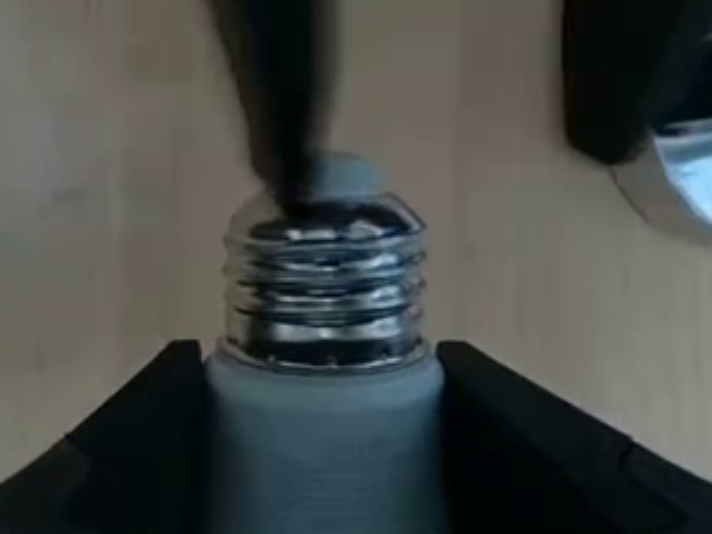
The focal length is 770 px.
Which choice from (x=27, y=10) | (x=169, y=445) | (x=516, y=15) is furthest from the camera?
(x=516, y=15)

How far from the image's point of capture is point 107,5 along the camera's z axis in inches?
7.12

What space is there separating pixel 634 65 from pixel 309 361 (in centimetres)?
5.9

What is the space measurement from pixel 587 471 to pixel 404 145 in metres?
0.139

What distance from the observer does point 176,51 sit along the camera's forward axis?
0.186 metres

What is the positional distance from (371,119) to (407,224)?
0.363 ft

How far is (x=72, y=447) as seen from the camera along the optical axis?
0.071 meters

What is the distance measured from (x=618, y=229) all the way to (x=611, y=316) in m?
0.024

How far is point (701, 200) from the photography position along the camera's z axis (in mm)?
207

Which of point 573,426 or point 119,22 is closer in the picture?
point 573,426

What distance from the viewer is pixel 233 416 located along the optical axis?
8.8cm

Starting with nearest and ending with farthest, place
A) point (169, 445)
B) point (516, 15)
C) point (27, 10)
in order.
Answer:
1. point (169, 445)
2. point (27, 10)
3. point (516, 15)

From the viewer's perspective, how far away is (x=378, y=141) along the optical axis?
0.200 metres

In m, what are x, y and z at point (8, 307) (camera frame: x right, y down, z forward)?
(-0.087, 0.010, 0.182)

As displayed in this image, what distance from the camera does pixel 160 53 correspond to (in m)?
0.185

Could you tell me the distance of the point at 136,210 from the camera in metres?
0.187

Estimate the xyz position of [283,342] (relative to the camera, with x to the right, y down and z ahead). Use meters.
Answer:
(-0.009, 0.009, 0.090)

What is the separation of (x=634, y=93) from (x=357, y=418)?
0.059 metres

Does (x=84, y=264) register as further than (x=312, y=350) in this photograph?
Yes

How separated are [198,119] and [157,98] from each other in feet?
0.037

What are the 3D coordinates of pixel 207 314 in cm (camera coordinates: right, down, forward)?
(-3.8, 1.2, 19.4)

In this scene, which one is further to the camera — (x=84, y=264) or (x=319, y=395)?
(x=84, y=264)

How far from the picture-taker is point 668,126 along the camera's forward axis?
203 mm
